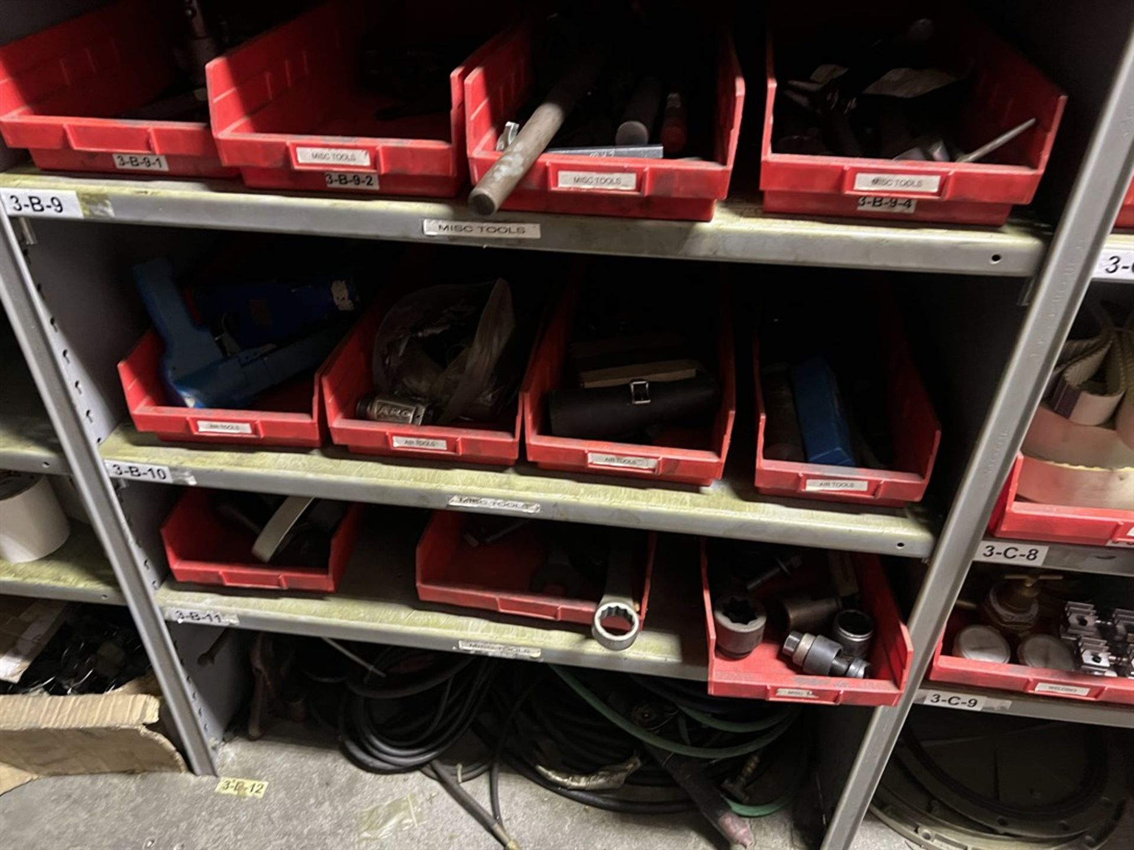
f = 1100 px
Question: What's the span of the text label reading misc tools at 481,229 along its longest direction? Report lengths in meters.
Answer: about 0.099 meters

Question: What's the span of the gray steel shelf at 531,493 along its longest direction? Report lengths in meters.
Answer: about 0.825 meters

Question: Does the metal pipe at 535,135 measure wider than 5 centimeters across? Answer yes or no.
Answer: no

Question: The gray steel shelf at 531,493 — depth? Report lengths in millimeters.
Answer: about 1073 millimeters

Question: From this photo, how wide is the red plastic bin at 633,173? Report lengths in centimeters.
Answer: about 22.3 centimeters

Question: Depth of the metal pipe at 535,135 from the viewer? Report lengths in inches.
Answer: about 33.9 inches

